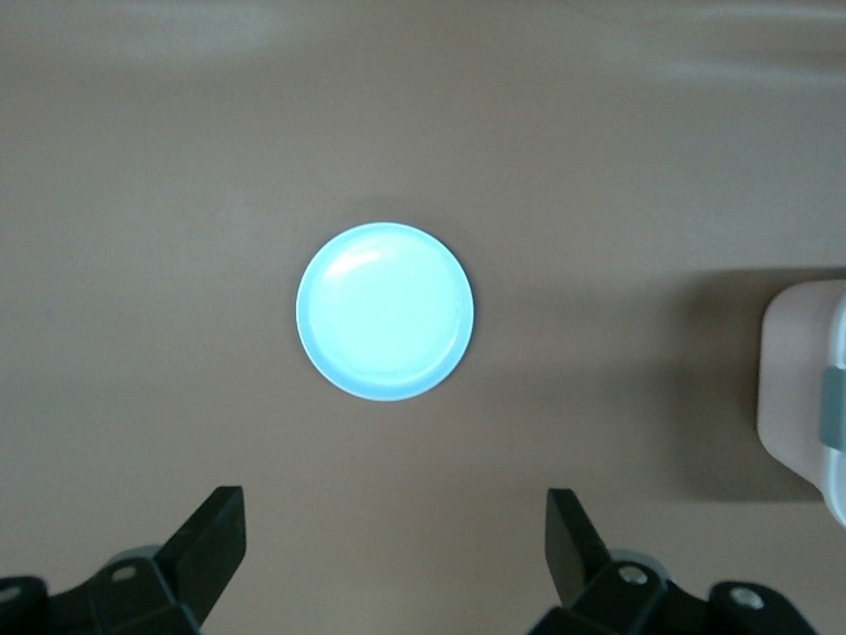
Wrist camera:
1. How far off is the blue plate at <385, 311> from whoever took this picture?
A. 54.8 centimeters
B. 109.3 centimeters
A. 54.8 centimeters
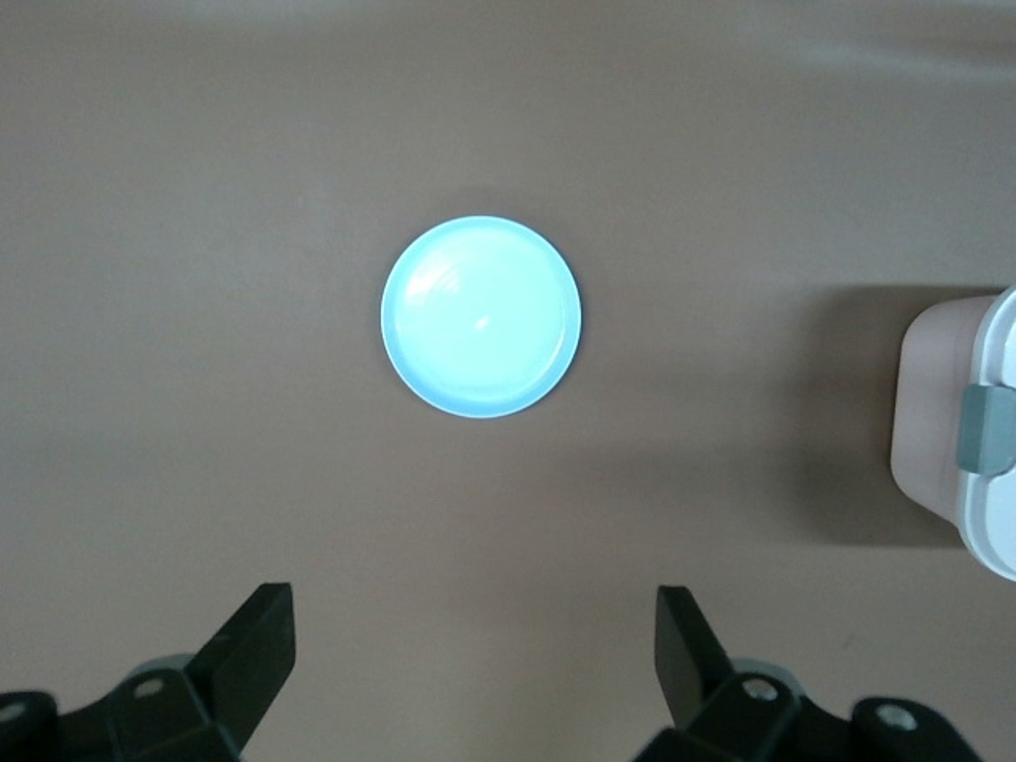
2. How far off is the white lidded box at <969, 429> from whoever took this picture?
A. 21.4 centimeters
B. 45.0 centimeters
B. 45.0 centimeters
